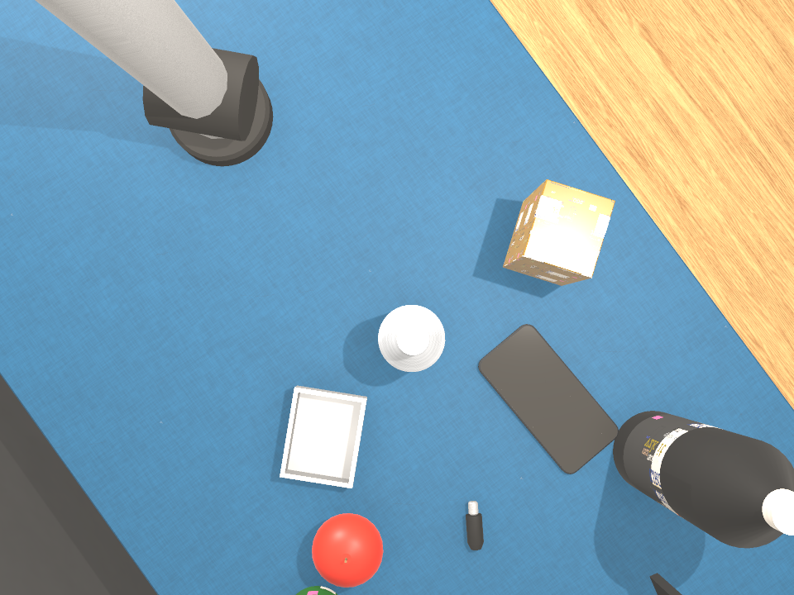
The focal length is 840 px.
depth reading for the tray near (323, 436) = 90 cm.
viewer distance to the box near (559, 234) = 78 cm.
straight-line distance the box near (559, 234) to the spot at (1, 148) = 60 cm.
distance from the tray near (323, 436) to the bottle near (411, 338) = 19 cm.
more remote of the bottle near (411, 338) and the spot at (600, 543) = The spot at (600, 543).
the spot at (758, 441) vs the phone near (548, 398) closest = The spot at (758, 441).
the spot at (391, 326) depth estimate = 80 cm.
lens-to-spot at (1, 148) distance = 91 cm.
